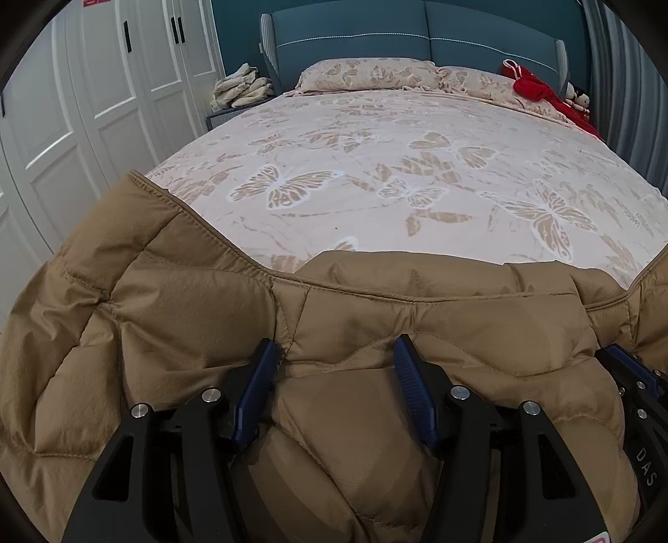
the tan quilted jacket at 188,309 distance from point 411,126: 50.1cm
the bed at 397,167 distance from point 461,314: 23.8cm
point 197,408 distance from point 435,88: 124.7cm
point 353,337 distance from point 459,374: 5.0cm
